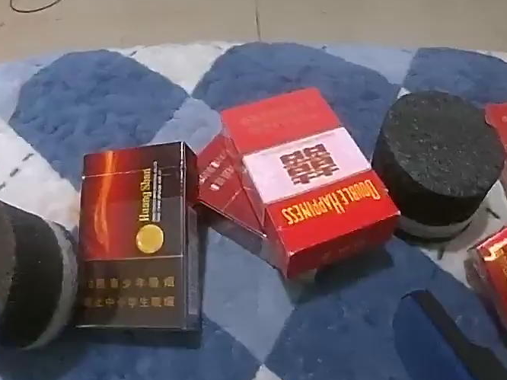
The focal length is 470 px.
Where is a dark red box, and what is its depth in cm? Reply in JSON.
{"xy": [137, 193], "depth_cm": 23.0}
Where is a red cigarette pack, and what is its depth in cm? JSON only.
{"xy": [319, 200], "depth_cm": 20.9}
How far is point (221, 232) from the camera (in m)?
0.255
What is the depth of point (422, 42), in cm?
132.4
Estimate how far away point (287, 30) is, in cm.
137.1
